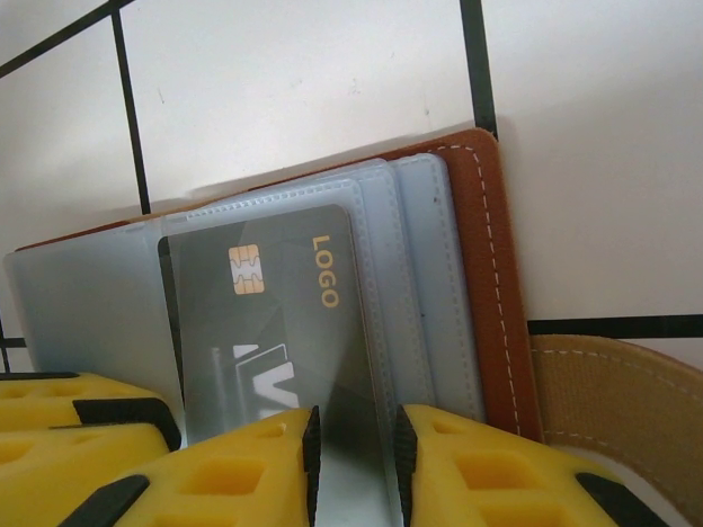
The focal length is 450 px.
1. how far is the tan snap strap seen at (598,396) from the surface at (663,449) in real life
Tell me briefly. If something is missing from the image, reply "N/A".
Roughly 0.5 inches in a straight line.
2. Find the depth of the surface at (379,161). Tell me briefly.
I'd say 3.5 inches.
3. Estimate depth: the surface at (512,452). Tell me briefly.
Close to 2.7 inches.
